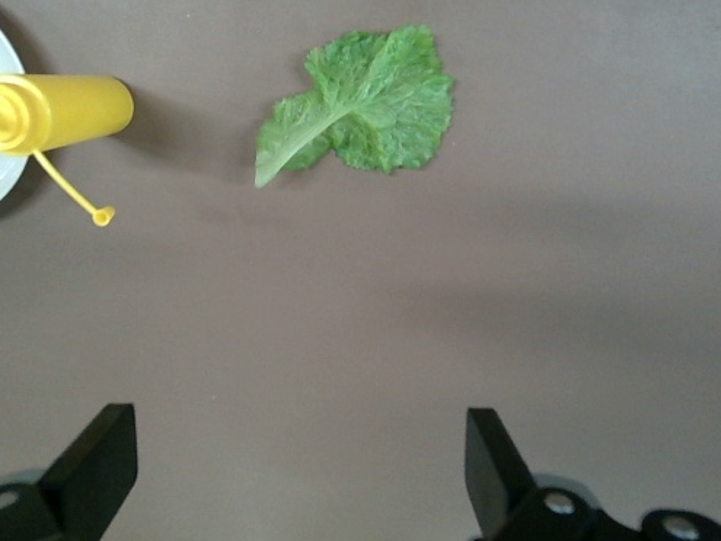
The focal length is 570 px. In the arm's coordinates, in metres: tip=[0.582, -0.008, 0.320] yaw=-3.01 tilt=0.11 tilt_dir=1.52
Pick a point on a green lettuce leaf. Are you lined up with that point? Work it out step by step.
Green lettuce leaf: pixel (360, 104)
Where the gripper would land: (333, 202)
Gap right in the picture ≈ 0.023 m
Gap up in the picture ≈ 0.082 m
Picture right, in the arm's axes = (cos(yaw), sin(yaw)) = (cos(-3.01), sin(-3.01)) = (-0.991, -0.131)
Picture up, in the arm's axes = (-sin(yaw), cos(yaw)) = (0.131, -0.991)
Move = gap right · picture right + gap up · picture up = 0.023 · (-0.991, -0.131) + 0.082 · (0.131, -0.991) = (-0.012, -0.084) m
Target = tip + move = (0.582, -0.008) + (-0.012, -0.084) = (0.570, -0.092) m
Distance to move = √((-0.012)² + (-0.084)²) = 0.085 m
Lined up (within 0.02 m)? 0.085 ≥ 0.02, so no
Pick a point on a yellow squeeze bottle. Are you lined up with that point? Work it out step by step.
Yellow squeeze bottle: pixel (56, 111)
Where the gripper would land: (333, 202)
Gap right in the picture ≈ -0.162 m
Gap up in the picture ≈ 0.082 m
Picture right, in the arm's axes = (cos(yaw), sin(yaw)) = (cos(-3.01), sin(-3.01)) = (-0.991, -0.131)
Picture up, in the arm's axes = (-sin(yaw), cos(yaw)) = (0.131, -0.991)
Move = gap right · picture right + gap up · picture up = -0.162 · (-0.991, -0.131) + 0.082 · (0.131, -0.991) = (0.171, -0.060) m
Target = tip + move = (0.582, -0.008) + (0.171, -0.060) = (0.753, -0.068) m
Distance to move = √(0.171² + (-0.060)²) = 0.181 m
Lined up (within 0.02 m)? 0.181 ≥ 0.02, so no
